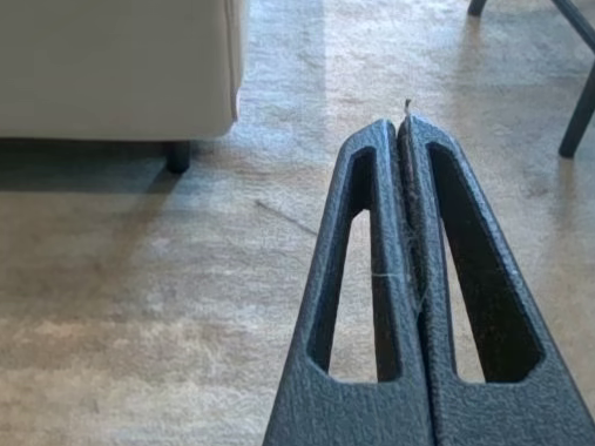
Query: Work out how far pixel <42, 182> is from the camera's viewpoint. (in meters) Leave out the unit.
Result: 1.147
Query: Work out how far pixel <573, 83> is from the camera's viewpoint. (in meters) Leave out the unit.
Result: 1.288
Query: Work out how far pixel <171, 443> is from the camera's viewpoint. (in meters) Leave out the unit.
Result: 0.927
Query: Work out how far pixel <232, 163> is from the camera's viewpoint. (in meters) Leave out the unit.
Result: 1.171
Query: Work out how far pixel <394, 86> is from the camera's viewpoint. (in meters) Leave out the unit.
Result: 1.273
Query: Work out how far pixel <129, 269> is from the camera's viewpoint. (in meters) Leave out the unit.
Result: 1.063
